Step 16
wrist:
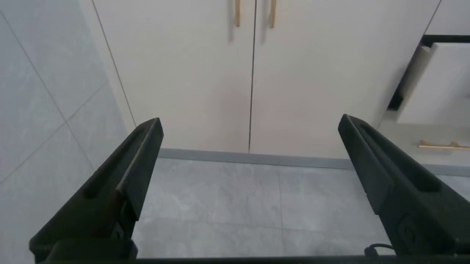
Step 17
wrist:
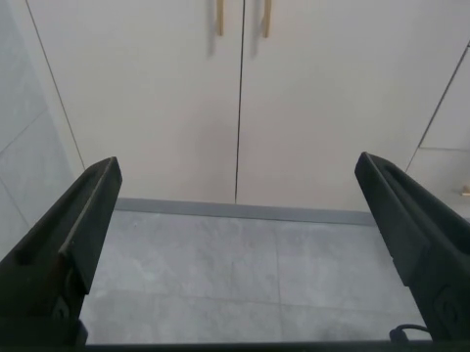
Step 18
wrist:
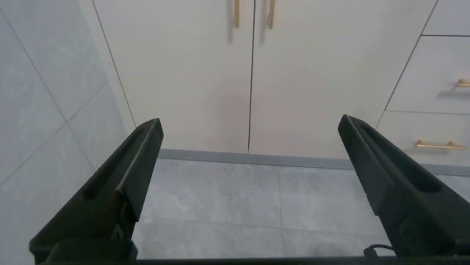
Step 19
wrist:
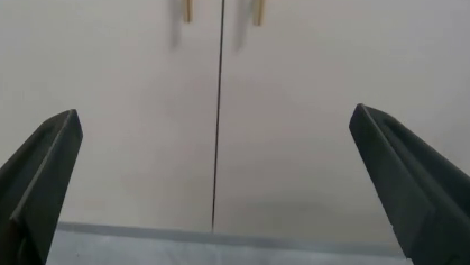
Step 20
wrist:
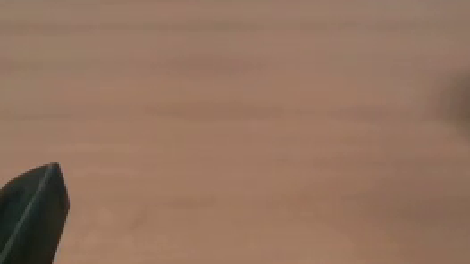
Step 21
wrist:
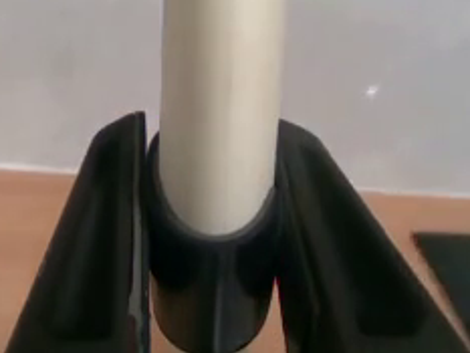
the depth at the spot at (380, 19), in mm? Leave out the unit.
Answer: 663
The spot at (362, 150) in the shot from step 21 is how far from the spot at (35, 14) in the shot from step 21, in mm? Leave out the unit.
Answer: 404
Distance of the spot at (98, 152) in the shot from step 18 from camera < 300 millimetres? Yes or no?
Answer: no
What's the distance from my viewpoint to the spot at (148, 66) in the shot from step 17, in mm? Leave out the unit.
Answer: 617
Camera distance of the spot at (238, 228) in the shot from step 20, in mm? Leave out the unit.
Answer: 410
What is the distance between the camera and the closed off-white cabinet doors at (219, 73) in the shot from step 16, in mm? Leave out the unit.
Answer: 662
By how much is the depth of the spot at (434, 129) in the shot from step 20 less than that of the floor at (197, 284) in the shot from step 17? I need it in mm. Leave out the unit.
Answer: 267
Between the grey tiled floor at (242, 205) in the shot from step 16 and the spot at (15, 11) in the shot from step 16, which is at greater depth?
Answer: grey tiled floor at (242, 205) in the shot from step 16
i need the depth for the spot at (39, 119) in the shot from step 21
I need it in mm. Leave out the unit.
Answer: 653
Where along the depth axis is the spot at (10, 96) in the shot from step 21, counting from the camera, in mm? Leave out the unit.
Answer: 626
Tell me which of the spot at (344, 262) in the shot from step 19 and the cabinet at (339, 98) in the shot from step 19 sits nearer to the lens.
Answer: cabinet at (339, 98) in the shot from step 19
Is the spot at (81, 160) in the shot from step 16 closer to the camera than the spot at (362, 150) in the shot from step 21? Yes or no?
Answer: yes
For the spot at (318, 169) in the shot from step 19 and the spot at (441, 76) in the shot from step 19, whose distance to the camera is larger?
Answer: spot at (318, 169) in the shot from step 19
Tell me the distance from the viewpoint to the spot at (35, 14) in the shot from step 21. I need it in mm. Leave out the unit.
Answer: 573
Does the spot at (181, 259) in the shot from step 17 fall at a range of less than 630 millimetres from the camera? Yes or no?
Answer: no
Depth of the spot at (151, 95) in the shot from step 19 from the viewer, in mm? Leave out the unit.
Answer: 497
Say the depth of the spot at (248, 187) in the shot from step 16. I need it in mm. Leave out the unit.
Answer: 880
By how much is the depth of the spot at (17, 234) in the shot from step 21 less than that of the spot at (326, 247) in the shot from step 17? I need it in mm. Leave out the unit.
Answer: 290
